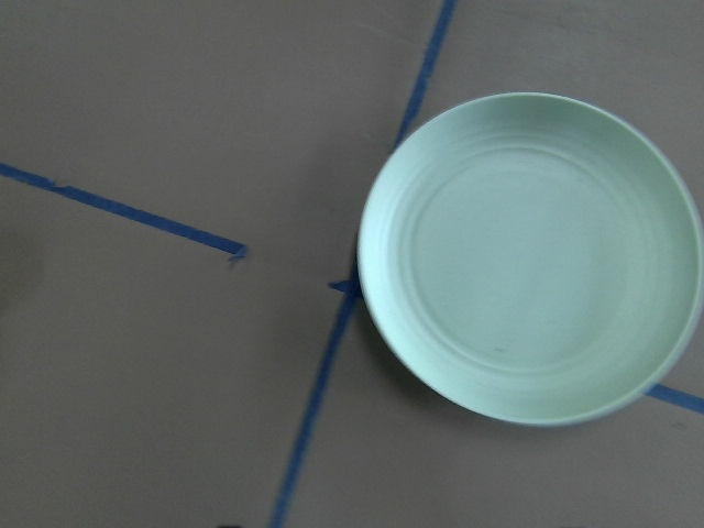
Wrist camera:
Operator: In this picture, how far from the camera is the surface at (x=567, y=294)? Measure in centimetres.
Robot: In camera coordinates, the surface at (x=567, y=294) has a depth of 36.5cm.
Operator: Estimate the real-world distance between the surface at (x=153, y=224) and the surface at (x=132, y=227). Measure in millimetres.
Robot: The surface at (x=132, y=227) lies at a distance from the surface at (x=153, y=224) of about 19mm.
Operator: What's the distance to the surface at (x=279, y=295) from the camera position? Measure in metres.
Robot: The surface at (x=279, y=295) has a depth from the camera of 0.399m.
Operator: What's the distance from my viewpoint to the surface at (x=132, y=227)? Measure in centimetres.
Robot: The depth of the surface at (x=132, y=227) is 42.3cm.
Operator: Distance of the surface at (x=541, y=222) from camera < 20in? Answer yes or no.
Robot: yes
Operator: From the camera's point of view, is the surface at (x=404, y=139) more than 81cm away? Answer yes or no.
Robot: no
